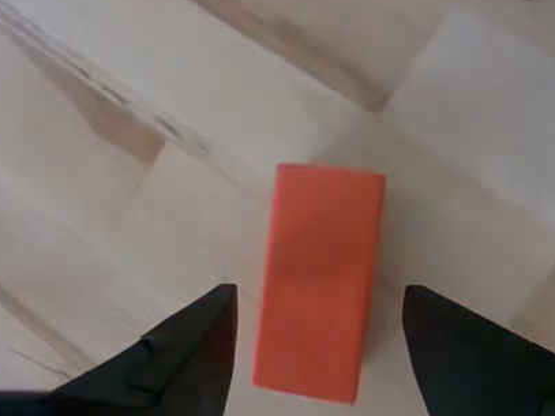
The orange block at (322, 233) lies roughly 0.7 inches from the fingertips.
